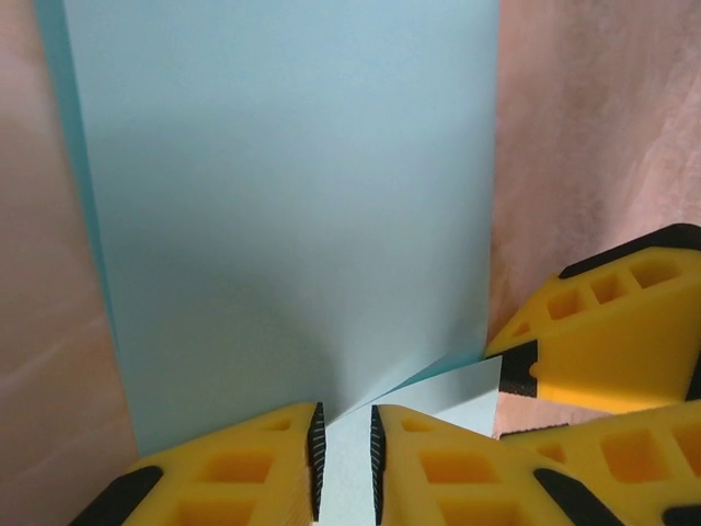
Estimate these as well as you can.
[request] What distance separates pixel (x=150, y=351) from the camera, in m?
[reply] 0.070
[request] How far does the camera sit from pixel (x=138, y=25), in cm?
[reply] 6.1
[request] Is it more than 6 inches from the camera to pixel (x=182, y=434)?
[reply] No
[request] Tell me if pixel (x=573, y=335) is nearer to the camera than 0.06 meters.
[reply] No
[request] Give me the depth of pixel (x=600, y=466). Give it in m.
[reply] 0.086
